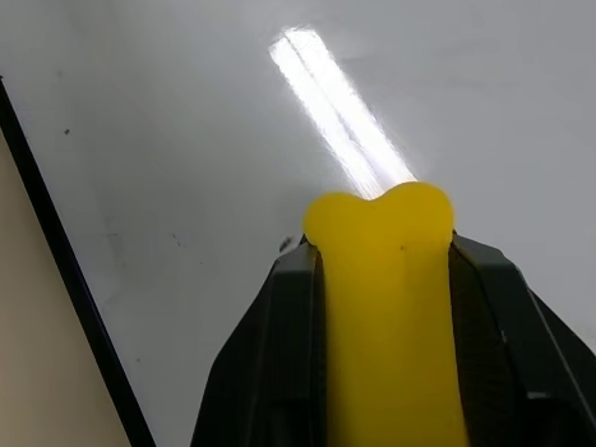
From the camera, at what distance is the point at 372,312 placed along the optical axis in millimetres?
87

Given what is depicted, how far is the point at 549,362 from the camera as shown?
0.063 metres

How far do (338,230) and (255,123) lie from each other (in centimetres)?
5.3

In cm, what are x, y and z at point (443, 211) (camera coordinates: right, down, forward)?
(2.8, -0.2, 9.3)

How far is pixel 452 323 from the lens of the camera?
0.086 m

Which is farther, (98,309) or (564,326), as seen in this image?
(98,309)

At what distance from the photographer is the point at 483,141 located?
128mm

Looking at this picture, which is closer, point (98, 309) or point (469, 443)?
point (469, 443)

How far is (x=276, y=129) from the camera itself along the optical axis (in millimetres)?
133

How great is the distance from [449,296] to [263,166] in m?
0.063

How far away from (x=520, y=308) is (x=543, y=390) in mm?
13

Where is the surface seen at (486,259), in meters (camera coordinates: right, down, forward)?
(0.031, 0.006, 0.081)

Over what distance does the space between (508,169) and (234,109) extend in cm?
7.4

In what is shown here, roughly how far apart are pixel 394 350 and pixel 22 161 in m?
0.108

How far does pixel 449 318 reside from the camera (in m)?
0.086

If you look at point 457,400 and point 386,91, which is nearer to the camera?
point 457,400

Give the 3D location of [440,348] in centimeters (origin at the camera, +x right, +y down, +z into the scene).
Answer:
(2.4, 2.1, 8.4)

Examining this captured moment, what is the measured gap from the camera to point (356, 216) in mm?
94

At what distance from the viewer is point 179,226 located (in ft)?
0.428

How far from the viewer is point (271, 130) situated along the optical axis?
133 millimetres
